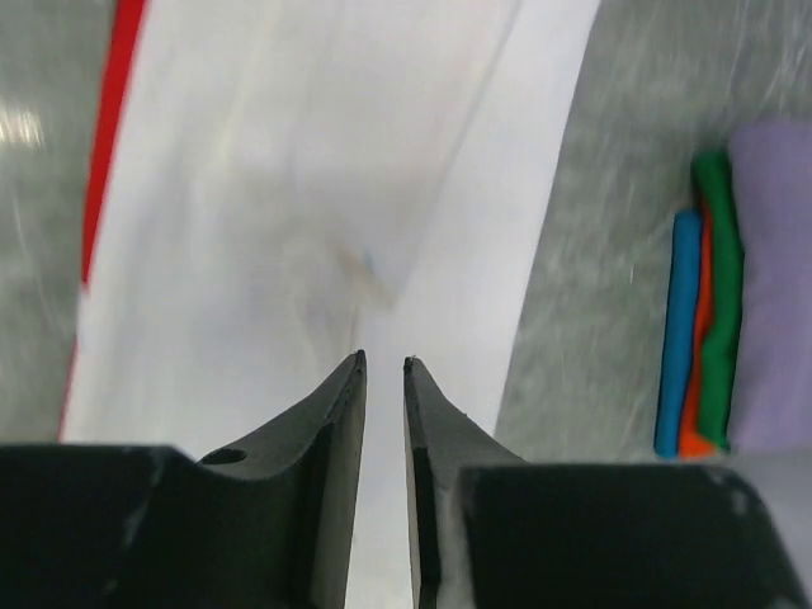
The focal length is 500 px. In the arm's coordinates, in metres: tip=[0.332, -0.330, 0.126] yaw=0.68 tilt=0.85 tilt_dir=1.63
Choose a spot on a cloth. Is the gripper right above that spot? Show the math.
Cloth: pixel (770, 152)
Where the gripper would land: (269, 301)
Gap right in the image ≈ 0.323 m
Gap up in the image ≈ 0.080 m
Image right, in the arm's axes = (cos(yaw), sin(yaw)) = (cos(0.68), sin(0.68)) = (0.778, 0.629)
Image up, in the arm's axes = (-sin(yaw), cos(yaw)) = (-0.629, 0.778)
Move = gap right · image right + gap up · image up = 0.323 · (0.778, 0.629) + 0.080 · (-0.629, 0.778) = (0.201, 0.265) m
Target = tip + move = (0.332, -0.330) + (0.201, 0.265) = (0.533, -0.065) m
Length of the move = √(0.201² + 0.265²) = 0.333 m
Lined up (within 0.02 m)? 0.333 ≥ 0.02, so no
